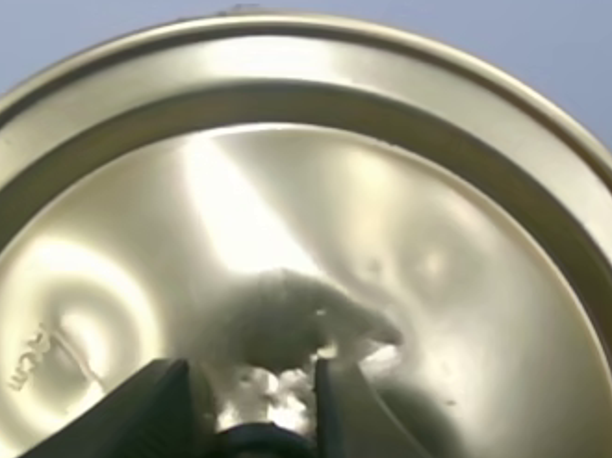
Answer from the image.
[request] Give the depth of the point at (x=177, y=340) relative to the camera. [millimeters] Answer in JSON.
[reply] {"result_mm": 141}
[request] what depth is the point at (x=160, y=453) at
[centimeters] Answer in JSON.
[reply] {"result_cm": 11.0}
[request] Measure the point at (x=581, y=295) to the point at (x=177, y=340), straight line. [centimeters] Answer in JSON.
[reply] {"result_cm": 7.9}
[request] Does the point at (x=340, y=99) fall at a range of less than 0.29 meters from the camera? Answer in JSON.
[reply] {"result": true}
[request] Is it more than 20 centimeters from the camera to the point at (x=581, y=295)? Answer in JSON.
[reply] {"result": false}
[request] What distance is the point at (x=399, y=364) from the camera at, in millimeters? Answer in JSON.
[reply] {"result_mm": 140}
